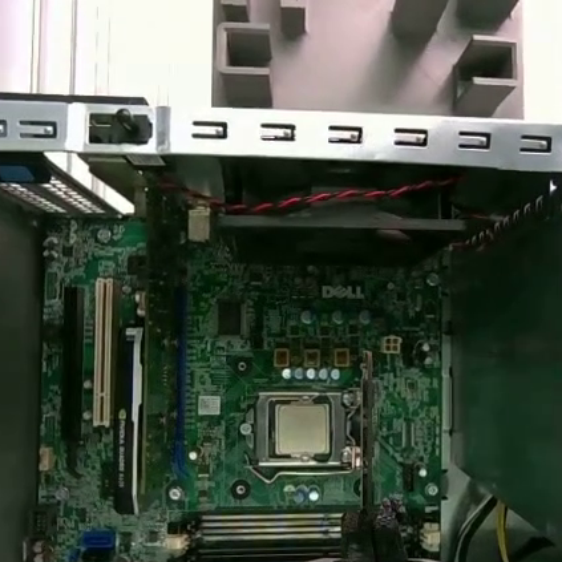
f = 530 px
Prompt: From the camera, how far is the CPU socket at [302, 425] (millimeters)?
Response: 321 millimeters

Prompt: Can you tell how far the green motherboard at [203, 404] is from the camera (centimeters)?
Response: 32.2 centimeters

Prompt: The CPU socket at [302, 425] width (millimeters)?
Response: 55 millimeters

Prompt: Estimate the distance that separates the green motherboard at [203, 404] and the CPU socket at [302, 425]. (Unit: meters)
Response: 0.061 meters

